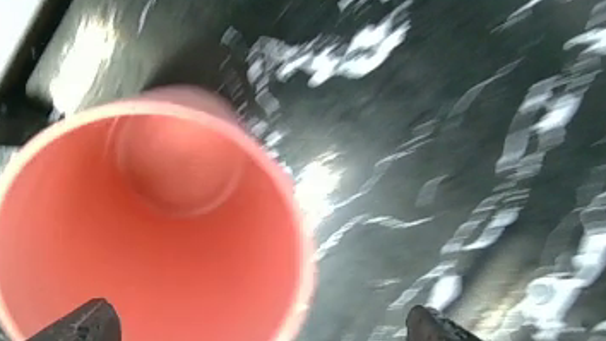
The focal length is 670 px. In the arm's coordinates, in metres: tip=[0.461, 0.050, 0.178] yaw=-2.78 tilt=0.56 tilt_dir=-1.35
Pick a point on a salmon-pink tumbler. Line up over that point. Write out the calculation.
Salmon-pink tumbler: at (144, 204)
Where the gripper would land: (239, 162)
Error right in the picture ≈ -0.043 m
Error up in the picture ≈ -0.019 m
Picture right, in the arm's axes = (cos(yaw), sin(yaw)) = (cos(-2.78), sin(-2.78)) = (-0.935, -0.354)
Picture up, in the arm's axes = (-sin(yaw), cos(yaw)) = (0.354, -0.935)
Move = error right × picture right + error up × picture up = -0.043 × (-0.935, -0.354) + (-0.019) × (0.354, -0.935) = (0.033, 0.033) m
Target = tip + move = (0.461, 0.050) + (0.033, 0.033) = (0.494, 0.083) m
Length of the move = √(0.033² + 0.033²) = 0.047 m
Lined up before the move (within 0.02 m)? 0.047 ≥ 0.02, so no
